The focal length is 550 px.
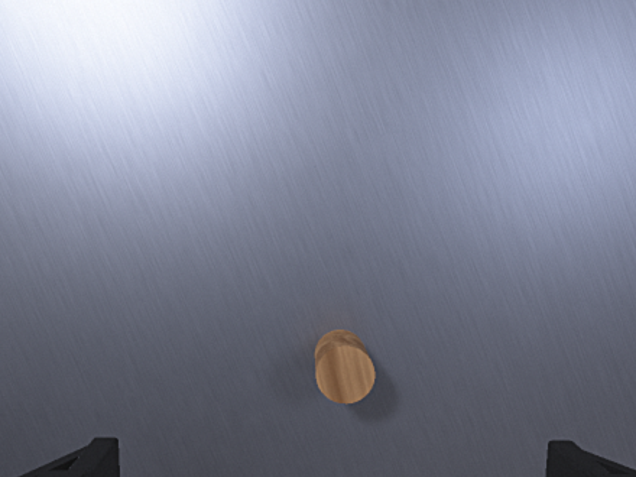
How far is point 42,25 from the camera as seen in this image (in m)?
0.254

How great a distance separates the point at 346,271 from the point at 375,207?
0.108 ft

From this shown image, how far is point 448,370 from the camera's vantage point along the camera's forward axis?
263mm

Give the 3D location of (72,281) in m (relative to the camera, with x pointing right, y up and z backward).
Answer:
(-0.119, -0.021, -0.258)

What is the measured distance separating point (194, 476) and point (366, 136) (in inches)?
7.32

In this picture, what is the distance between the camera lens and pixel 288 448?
263 millimetres

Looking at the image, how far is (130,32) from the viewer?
0.255m

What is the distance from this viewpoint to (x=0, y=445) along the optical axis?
0.852ft

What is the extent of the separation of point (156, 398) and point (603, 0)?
0.909 ft

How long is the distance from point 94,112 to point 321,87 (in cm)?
10.7

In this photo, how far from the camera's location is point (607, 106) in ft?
0.857

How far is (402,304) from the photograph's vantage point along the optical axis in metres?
0.262

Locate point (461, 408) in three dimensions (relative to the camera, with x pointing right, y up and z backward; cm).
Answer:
(7.0, -8.3, -26.4)

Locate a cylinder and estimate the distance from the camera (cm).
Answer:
(343, 367), 22.7 cm

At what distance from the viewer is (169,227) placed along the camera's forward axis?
0.258 metres
